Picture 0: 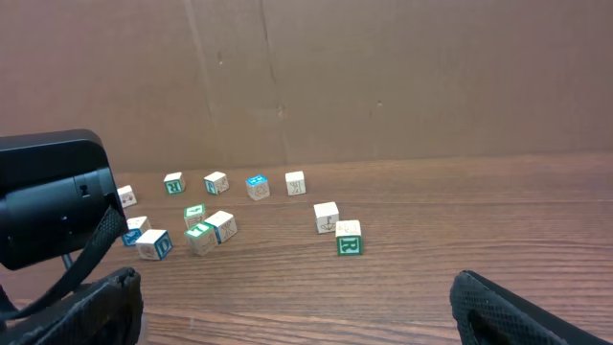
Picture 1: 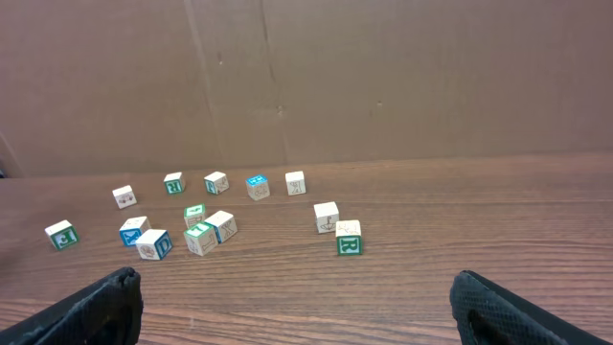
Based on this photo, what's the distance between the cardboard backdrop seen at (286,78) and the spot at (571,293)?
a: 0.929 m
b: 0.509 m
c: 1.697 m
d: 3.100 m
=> b
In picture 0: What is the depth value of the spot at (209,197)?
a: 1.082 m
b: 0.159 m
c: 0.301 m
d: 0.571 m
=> d
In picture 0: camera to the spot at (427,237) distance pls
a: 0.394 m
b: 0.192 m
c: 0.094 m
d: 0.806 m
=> a
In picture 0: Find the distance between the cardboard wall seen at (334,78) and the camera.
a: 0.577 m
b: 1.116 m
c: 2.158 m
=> a
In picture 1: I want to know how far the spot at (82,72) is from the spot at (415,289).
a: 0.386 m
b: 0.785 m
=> b
